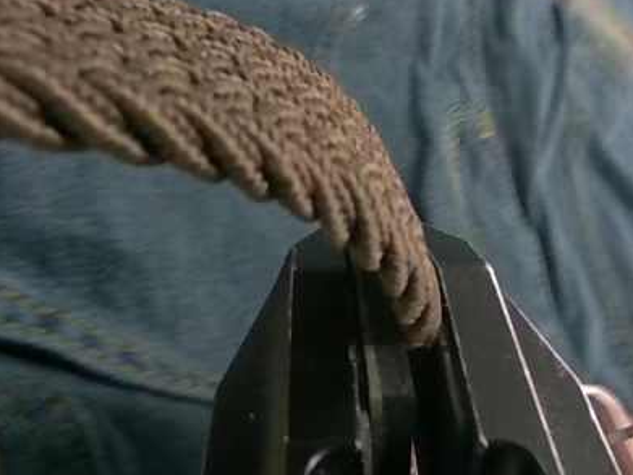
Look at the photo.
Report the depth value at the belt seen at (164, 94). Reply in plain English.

The distance between the lens and the belt seen at (164, 94) is 5.7cm.

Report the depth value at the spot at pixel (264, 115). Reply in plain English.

The distance between the lens and the spot at pixel (264, 115) is 6.0cm.

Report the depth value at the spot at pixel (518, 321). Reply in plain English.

The distance between the lens and the spot at pixel (518, 321) is 6.9cm.

